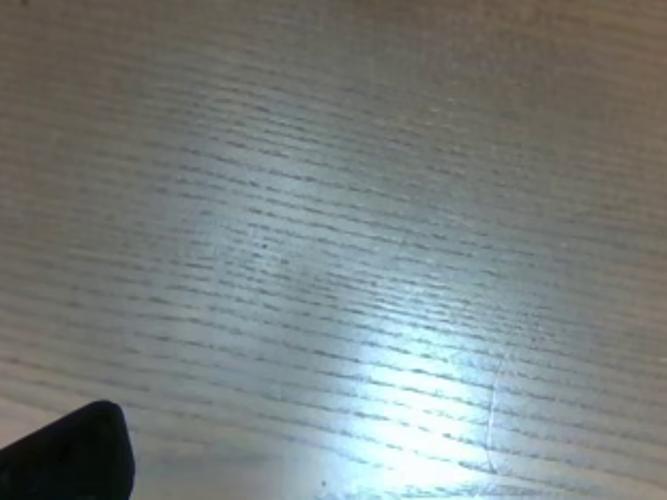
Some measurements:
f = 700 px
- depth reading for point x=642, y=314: 23 centimetres
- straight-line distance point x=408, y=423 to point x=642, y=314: 9 centimetres
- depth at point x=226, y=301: 24 centimetres
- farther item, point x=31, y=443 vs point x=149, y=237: point x=149, y=237
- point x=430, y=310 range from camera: 24 centimetres
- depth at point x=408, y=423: 26 centimetres
